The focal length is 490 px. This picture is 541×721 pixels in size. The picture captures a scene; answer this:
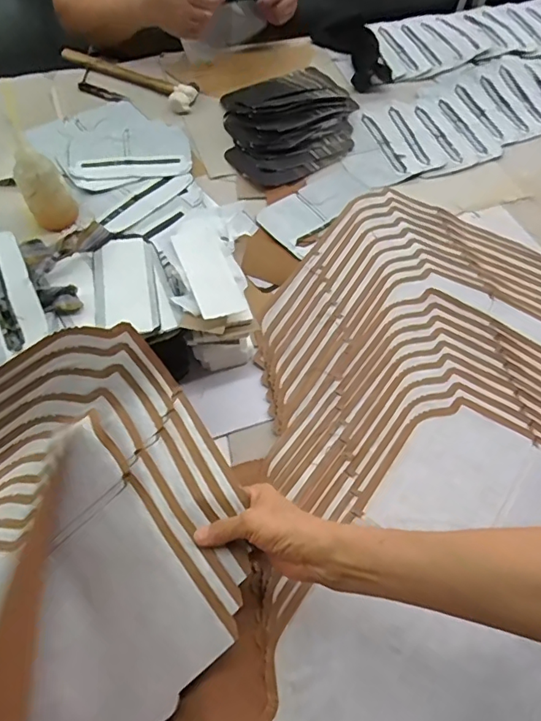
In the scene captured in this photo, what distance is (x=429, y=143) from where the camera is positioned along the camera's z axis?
91.8 centimetres

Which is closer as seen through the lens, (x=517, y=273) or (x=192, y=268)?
(x=192, y=268)

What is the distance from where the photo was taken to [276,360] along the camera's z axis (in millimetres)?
647

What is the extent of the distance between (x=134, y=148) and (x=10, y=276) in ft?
1.316

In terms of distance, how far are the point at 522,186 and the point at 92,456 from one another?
2.749 feet

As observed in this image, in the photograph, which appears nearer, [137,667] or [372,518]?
[137,667]

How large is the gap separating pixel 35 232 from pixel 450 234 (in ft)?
2.145

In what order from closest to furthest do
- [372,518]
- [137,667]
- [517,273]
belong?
[137,667]
[372,518]
[517,273]

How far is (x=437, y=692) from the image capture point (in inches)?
17.76

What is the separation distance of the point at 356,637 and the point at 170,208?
0.641 m

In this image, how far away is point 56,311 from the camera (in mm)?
563

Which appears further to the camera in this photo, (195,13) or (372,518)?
(195,13)

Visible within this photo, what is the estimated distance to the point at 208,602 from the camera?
1.415 feet

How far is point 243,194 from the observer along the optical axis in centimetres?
82.9

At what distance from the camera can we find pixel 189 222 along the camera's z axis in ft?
2.149

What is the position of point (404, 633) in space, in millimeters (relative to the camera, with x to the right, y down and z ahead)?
(127, 258, 466)

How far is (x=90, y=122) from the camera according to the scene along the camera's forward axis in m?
0.895

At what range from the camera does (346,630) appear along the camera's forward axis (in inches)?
18.27

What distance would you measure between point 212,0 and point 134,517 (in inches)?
34.68

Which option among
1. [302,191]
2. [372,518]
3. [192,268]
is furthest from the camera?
[302,191]

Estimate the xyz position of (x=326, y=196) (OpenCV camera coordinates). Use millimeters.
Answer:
(93, -273, 818)

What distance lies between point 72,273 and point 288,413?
318 millimetres

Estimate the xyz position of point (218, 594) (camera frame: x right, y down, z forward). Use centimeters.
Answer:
(-4.5, 20.5, 43.2)
